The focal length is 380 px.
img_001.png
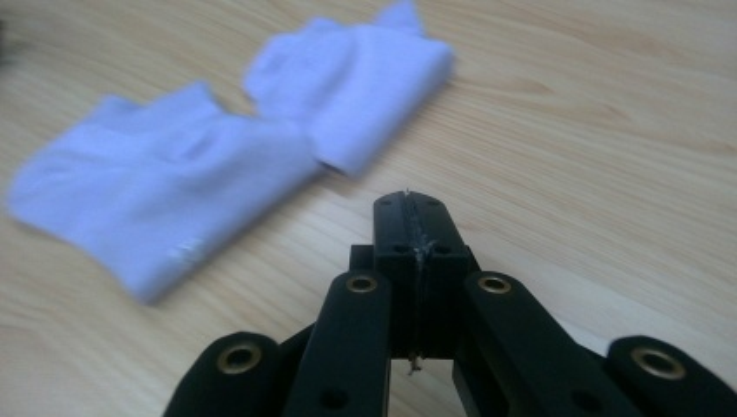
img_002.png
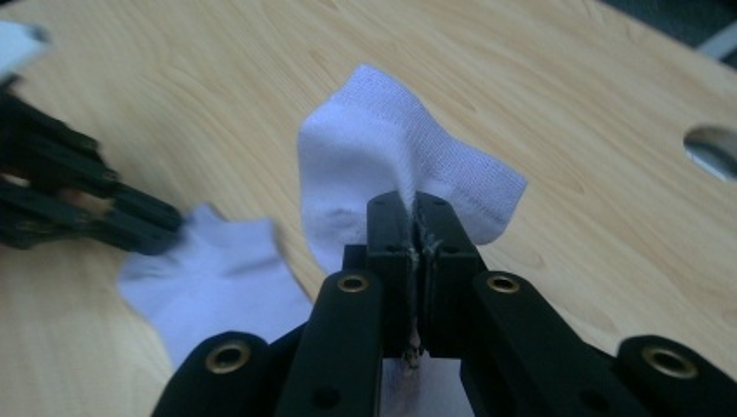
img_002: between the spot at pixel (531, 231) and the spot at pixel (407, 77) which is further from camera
spot at pixel (407, 77)

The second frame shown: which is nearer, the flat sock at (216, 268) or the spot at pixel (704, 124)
flat sock at (216, 268)

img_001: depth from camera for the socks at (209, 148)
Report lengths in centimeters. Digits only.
15

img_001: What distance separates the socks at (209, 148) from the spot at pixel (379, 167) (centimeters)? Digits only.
7

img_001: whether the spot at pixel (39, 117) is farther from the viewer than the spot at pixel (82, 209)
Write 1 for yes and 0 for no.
1

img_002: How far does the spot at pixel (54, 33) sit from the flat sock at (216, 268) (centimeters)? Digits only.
32

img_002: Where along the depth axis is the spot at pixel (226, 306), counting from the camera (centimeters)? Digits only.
22

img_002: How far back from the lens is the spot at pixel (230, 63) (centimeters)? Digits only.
33

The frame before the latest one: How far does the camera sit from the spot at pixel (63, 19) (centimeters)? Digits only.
24

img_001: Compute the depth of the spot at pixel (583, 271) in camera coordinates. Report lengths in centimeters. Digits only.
14

